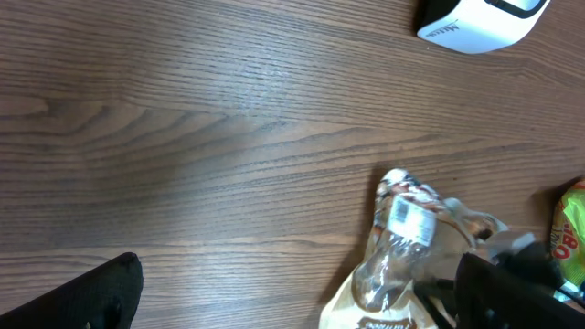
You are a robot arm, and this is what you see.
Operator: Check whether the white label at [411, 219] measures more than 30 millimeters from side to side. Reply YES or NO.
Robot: YES
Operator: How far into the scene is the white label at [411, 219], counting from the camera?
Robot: The camera is 12.2 inches from the white label at [411, 219].
